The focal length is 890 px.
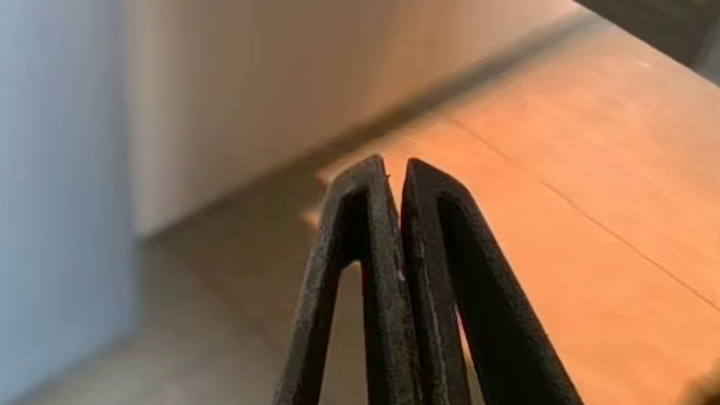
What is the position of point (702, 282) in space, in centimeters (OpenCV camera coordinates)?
(54.7, 12.9, 144.9)

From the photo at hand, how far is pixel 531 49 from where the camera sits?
1843 mm

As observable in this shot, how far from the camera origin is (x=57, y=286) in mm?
1012

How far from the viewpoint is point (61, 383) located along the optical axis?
1137mm

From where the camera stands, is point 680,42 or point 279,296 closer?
point 680,42

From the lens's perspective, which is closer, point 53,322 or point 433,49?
point 53,322

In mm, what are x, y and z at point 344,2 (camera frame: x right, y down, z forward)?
(-24, -273, 1217)

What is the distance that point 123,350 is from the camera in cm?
118.7

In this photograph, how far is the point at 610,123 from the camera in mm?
1716

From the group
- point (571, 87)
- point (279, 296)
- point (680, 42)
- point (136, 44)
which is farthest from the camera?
point (571, 87)

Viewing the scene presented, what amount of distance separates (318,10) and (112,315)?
48.2 cm

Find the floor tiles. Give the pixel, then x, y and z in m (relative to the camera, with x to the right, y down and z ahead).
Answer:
[608, 201], at (0.424, -0.002, 1.553)

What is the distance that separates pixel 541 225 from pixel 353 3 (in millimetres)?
509

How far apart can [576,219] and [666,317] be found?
0.735 ft

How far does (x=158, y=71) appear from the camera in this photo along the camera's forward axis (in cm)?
101.3

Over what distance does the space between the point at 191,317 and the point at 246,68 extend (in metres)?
0.362

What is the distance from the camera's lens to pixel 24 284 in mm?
967

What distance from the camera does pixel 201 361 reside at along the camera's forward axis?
119.6cm
